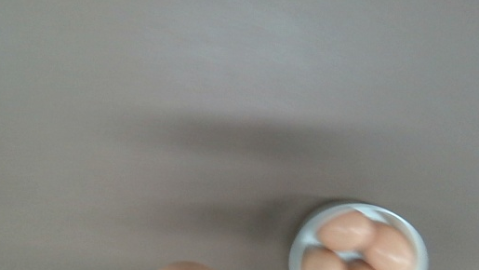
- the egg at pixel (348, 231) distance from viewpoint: 32.9 centimeters
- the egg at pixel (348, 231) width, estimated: 5.0 centimeters
